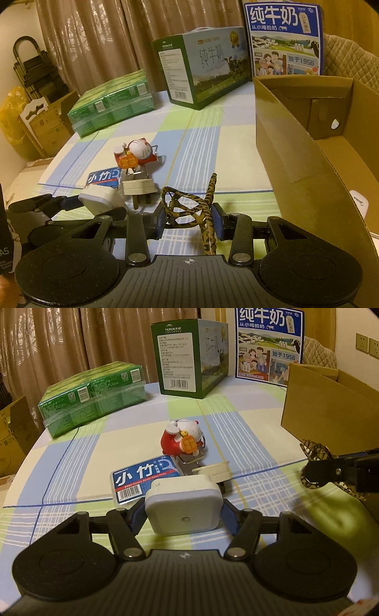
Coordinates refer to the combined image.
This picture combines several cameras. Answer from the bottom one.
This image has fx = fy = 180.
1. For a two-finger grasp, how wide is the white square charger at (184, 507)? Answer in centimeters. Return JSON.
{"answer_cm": 6.0}
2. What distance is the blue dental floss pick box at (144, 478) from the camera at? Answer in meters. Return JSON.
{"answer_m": 0.195}
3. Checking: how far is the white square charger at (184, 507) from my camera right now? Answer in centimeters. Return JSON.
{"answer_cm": 13.1}
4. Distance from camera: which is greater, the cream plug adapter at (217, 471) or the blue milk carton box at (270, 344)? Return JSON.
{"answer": "blue milk carton box"}
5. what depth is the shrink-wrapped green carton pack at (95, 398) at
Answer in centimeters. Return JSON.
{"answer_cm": 35.3}
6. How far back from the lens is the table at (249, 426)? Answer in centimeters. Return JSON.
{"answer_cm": 31.7}
